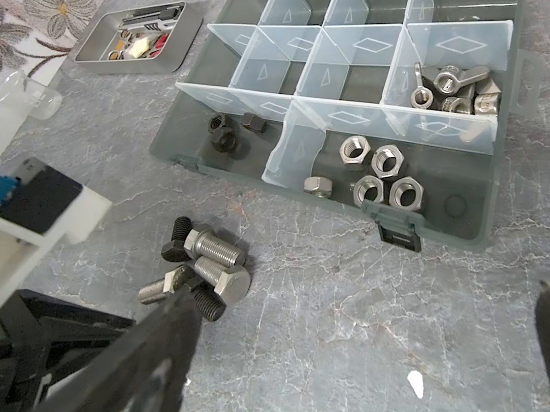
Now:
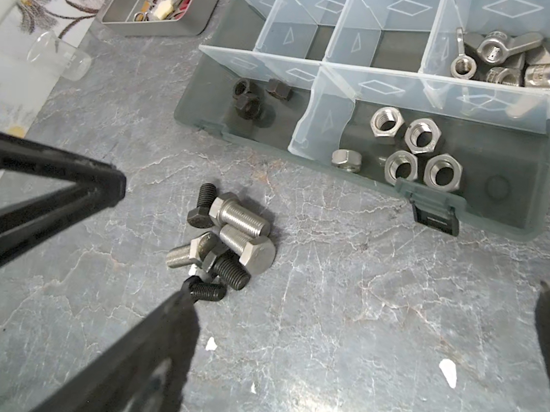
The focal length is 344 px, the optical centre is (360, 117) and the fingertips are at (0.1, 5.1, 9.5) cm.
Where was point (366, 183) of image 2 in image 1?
[336, 208]
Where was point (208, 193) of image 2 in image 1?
[183, 226]
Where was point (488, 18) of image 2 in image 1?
[443, 54]
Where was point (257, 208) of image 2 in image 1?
[232, 238]
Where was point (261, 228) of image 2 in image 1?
[236, 257]
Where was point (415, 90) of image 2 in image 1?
[379, 120]
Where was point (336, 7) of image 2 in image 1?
[307, 45]
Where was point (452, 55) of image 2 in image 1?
[411, 87]
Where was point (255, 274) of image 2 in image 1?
[230, 304]
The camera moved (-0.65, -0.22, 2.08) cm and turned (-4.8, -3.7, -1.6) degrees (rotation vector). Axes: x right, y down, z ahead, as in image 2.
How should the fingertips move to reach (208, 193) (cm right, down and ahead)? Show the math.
Match in image 1: (183, 226)
Lens distortion: small
With the camera's turn undone = (183, 226) rotated by (4.8, 3.7, 1.6) degrees = (211, 188)
Disparity in y = 188 − 193 = -5 px, too small to triangulate
Estimated depth ≈ 30.8 cm
Right of the camera ≈ -13.6 cm
Down from the camera ≈ 6.3 cm
Offset = (right, down, depth) − fingertips = (-13.6, 6.3, 30.8) − (0.1, 5.1, 9.5) = (-13.7, 1.2, 21.3) cm
If I closed now, would that point be between the fingertips? no
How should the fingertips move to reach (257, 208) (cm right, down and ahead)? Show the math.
Match in image 1: (232, 238)
Lens distortion: small
With the camera's turn undone = (232, 238) rotated by (4.8, 3.7, 1.6) degrees = (257, 201)
Disparity in y = 201 − 208 = -7 px, too small to triangulate
Estimated depth ≈ 29.3 cm
Right of the camera ≈ -8.8 cm
Down from the camera ≈ 7.2 cm
Offset = (right, down, depth) − fingertips = (-8.8, 7.2, 29.3) − (0.1, 5.1, 9.5) = (-8.9, 2.1, 19.8) cm
If I closed now, would that point be between the fingertips? no
